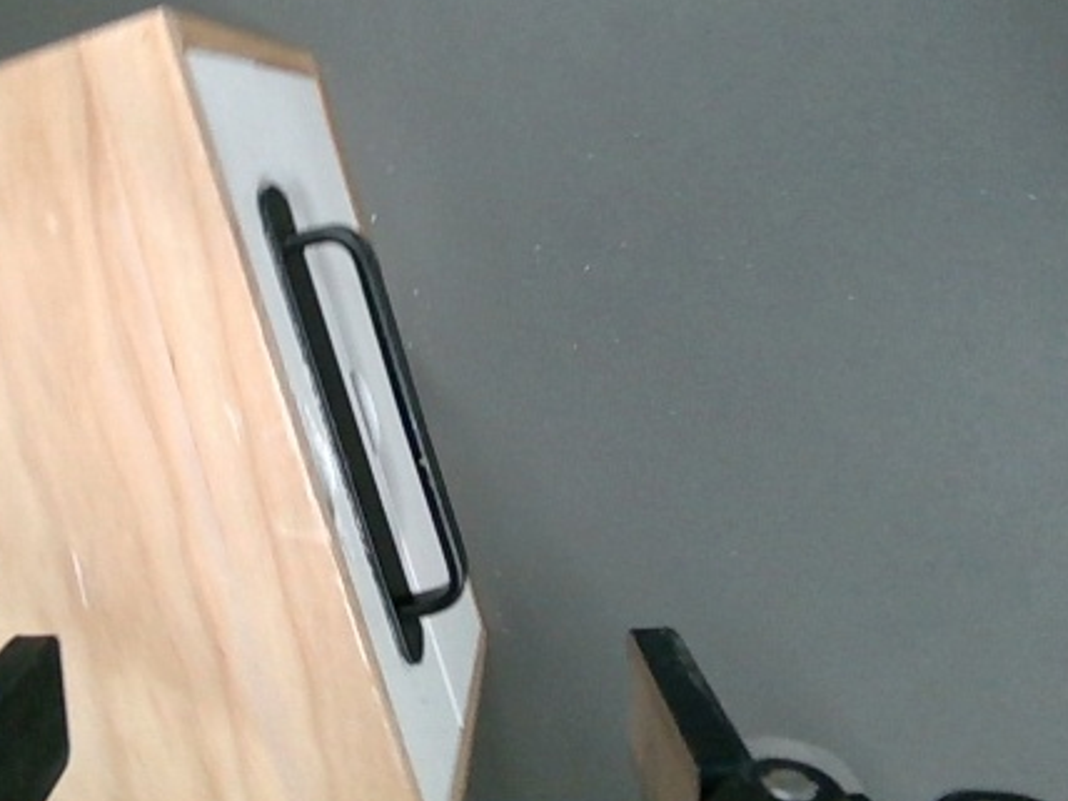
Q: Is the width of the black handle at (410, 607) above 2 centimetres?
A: Yes
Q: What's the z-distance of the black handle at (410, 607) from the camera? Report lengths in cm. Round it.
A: 40 centimetres
